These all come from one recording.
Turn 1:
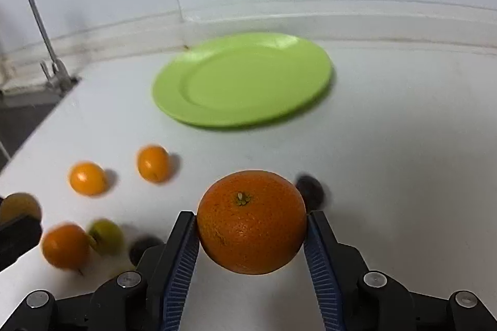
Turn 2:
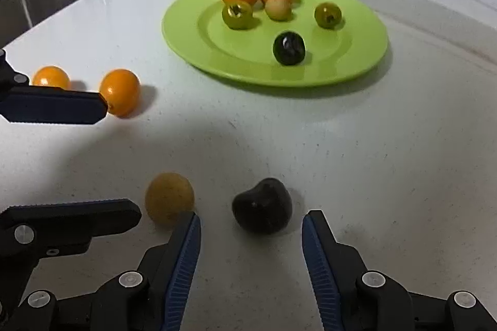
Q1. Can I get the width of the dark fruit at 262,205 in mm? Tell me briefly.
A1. 30 mm wide.

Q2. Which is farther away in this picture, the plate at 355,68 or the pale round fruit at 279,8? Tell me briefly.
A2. The pale round fruit, it's more distant.

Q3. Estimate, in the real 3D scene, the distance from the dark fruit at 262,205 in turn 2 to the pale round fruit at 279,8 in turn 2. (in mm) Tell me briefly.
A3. That's roughly 221 mm.

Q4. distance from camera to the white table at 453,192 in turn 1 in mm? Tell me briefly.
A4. Roughly 221 mm from the viewpoint.

